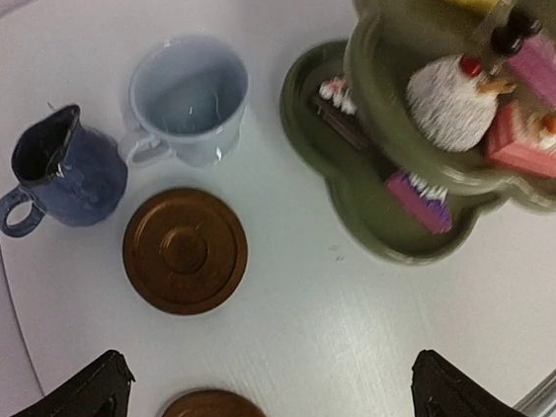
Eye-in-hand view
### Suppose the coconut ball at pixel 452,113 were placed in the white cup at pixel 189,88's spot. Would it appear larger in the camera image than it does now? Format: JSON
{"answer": "no"}

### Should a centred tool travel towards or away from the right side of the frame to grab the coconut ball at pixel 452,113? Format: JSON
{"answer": "towards"}

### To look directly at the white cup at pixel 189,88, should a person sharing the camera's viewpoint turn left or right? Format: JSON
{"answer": "left"}

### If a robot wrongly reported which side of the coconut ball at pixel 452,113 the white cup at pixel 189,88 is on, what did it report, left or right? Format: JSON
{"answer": "right"}

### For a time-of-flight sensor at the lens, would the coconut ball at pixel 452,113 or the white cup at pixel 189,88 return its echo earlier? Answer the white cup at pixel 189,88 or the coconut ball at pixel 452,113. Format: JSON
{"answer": "the coconut ball"}

